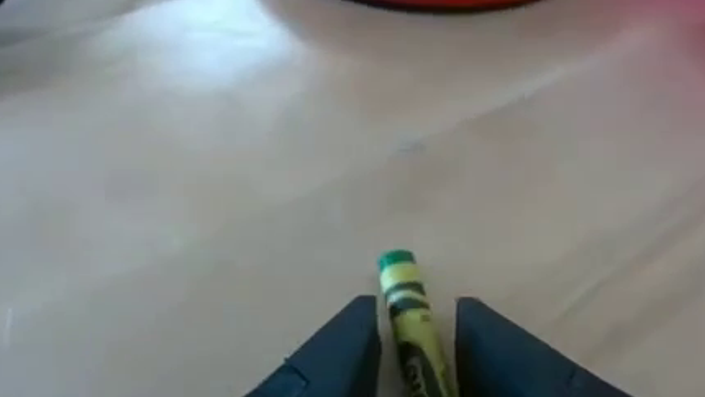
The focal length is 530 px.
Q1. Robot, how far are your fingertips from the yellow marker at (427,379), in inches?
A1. 0.8in

